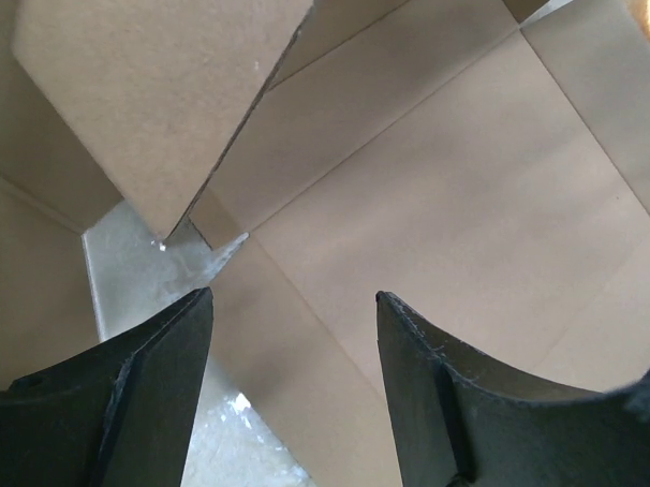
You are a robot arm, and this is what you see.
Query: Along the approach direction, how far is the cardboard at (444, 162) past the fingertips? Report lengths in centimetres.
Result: 13.5 cm
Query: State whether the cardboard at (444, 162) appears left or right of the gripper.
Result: right
